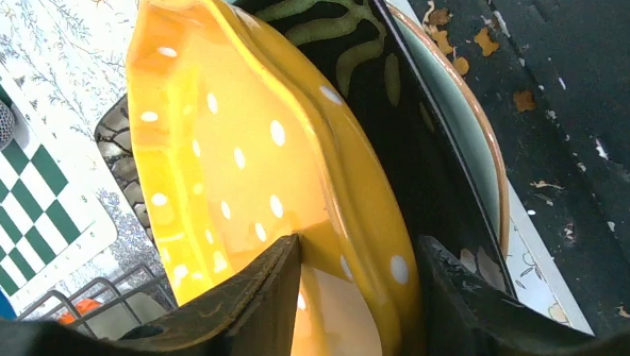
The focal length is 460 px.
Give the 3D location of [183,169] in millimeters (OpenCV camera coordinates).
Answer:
(-60, -4, 221)

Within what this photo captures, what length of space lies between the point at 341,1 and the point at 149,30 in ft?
0.238

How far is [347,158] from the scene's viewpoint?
0.385ft

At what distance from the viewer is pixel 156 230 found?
0.234m

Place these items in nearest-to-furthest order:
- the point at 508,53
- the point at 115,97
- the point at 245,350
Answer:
the point at 245,350
the point at 508,53
the point at 115,97

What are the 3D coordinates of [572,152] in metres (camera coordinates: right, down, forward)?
(0.096, -0.010, 0.161)

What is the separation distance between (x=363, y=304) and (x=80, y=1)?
268 millimetres

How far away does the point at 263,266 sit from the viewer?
11.4 centimetres

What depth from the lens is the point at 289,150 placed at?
0.138 m

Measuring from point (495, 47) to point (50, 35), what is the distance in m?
0.291

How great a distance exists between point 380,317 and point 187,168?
0.138 meters

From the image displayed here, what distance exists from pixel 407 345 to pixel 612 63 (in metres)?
0.115

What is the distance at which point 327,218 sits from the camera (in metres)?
0.126

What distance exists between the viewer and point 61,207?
0.417 metres

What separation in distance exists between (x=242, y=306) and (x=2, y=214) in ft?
1.660

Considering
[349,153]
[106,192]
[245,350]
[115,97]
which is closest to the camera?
[245,350]

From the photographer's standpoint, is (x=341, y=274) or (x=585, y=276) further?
(x=585, y=276)

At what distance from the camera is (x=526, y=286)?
7.38 inches

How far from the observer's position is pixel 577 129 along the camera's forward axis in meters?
0.157

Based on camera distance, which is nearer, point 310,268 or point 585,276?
point 310,268

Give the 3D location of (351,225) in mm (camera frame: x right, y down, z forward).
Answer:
(9, 11, 109)

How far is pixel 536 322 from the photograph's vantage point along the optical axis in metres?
0.073
